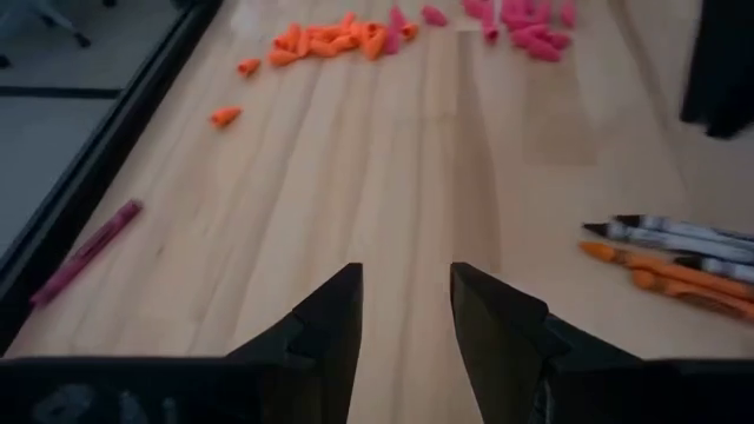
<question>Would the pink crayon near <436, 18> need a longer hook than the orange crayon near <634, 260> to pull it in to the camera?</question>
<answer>yes</answer>
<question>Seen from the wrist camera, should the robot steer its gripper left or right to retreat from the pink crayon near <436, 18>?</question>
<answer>left</answer>
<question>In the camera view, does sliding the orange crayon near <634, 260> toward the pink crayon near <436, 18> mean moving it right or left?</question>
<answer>left</answer>
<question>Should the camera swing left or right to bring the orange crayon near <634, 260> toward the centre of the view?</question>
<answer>right</answer>
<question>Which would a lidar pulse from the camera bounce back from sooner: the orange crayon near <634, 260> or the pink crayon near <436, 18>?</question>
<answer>the orange crayon</answer>
